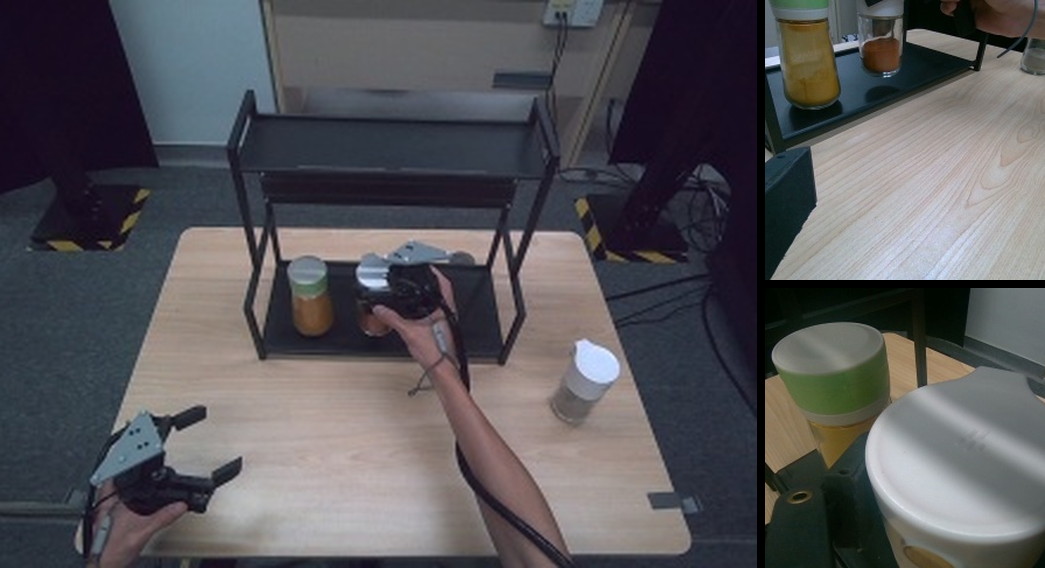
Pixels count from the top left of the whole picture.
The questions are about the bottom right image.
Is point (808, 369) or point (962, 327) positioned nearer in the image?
point (808, 369)

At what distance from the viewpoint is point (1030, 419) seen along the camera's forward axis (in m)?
0.079

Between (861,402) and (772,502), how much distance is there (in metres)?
0.196

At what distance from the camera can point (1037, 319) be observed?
4.276ft

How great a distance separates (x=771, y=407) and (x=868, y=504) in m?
0.376

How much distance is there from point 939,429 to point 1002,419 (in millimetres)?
21

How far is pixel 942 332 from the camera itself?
67.35 inches

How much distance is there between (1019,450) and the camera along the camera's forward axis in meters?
0.071

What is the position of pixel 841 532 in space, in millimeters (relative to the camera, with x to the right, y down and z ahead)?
(-19, 31, 79)

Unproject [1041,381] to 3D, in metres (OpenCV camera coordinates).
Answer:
(0.829, -0.283, 1.449)

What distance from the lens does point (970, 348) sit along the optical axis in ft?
5.595

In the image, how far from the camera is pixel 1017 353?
1.506 m

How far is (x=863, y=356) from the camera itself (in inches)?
5.18

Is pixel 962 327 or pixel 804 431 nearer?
pixel 804 431

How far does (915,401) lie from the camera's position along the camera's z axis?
91mm

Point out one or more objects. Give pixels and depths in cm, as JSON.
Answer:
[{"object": "green-lidded jar", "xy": [832, 376], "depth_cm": 12.6}, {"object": "white-capped jar", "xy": [975, 462], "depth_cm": 7.0}]

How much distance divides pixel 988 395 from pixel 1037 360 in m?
1.599

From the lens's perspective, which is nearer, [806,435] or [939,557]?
[939,557]
